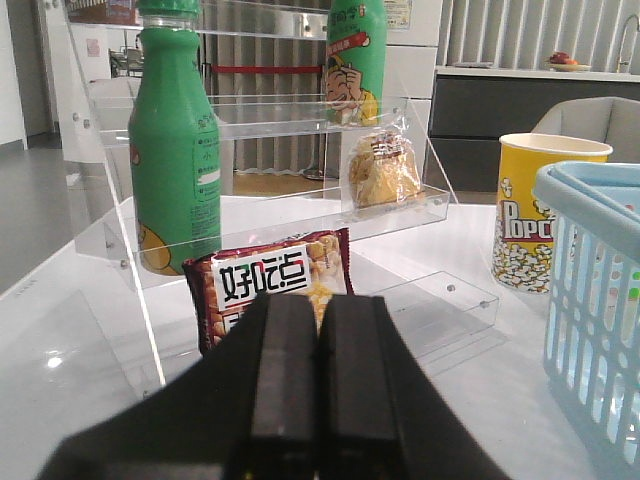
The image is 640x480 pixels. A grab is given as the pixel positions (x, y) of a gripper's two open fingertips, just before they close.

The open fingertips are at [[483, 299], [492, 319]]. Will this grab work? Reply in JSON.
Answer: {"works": false, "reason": "finger_hits_object"}

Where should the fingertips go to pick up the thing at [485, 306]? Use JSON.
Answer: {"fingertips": [[467, 318], [508, 307]]}

